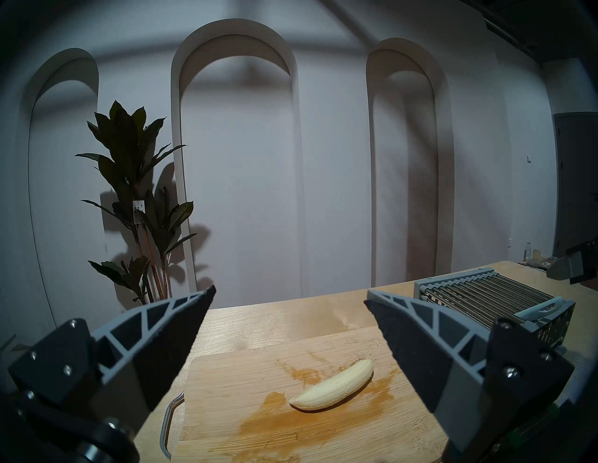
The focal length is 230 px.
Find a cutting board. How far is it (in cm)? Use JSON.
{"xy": [226, 371], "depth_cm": 32.2}
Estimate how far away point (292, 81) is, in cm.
153.3
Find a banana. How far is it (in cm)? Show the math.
Pixel: (333, 387)
Edges: (328, 378), (341, 401)
Size in pixels = √((341 − 328)² + (401 − 378)²) = 26 px
Physical size ≈ 3.2 cm
Distance = focal length × physical size / size in pixels = 230 × 3.2 / 26 = 28.3 cm
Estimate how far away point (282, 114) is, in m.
1.595
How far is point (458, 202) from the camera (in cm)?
180.0
